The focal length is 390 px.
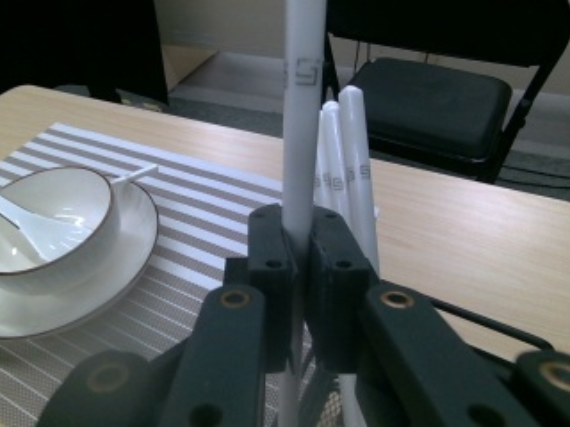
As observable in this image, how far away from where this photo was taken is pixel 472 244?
0.356 meters

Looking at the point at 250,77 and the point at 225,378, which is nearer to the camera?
the point at 225,378

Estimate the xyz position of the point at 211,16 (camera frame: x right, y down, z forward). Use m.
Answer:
(-0.309, -0.819, 1.582)

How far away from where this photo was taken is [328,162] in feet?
0.504

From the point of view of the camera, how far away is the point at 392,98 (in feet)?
3.205

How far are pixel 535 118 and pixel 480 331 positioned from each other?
5.437 ft

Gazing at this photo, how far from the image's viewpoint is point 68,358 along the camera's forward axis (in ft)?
0.924

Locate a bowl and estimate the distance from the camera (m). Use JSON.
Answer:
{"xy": [84, 193], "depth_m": 0.329}

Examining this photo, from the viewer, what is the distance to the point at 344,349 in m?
0.082

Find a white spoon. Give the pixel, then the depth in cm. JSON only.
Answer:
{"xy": [15, 214], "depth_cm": 30.2}

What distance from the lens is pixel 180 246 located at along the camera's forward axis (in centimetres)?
35.8

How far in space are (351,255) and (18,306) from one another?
1.077ft

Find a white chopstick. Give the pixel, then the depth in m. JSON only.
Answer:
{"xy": [301, 80], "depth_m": 0.080}

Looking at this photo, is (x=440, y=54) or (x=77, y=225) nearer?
(x=77, y=225)

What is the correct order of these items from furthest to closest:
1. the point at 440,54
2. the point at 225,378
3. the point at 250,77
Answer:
the point at 250,77
the point at 440,54
the point at 225,378

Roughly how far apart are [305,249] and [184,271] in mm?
264

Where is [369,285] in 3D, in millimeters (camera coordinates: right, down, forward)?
(17, 14, 79)

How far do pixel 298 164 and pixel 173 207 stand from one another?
13.01 inches

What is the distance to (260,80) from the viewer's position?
1973 mm

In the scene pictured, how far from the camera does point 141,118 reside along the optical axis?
523 millimetres
